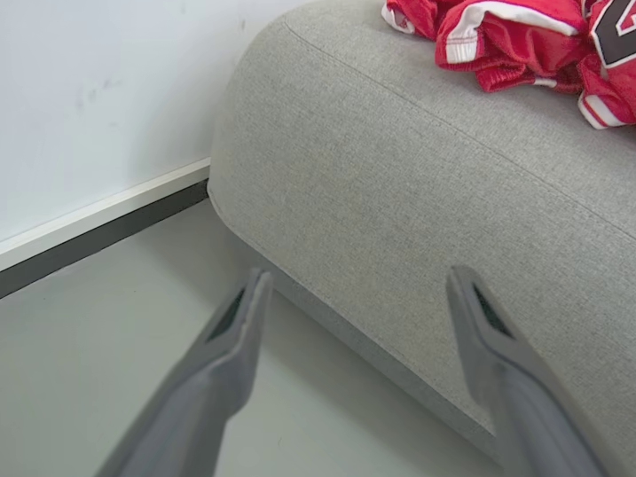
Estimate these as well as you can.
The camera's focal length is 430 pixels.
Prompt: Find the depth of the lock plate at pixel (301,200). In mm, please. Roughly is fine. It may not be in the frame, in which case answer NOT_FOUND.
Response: NOT_FOUND

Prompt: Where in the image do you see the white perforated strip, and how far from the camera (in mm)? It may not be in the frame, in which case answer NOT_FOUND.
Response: NOT_FOUND

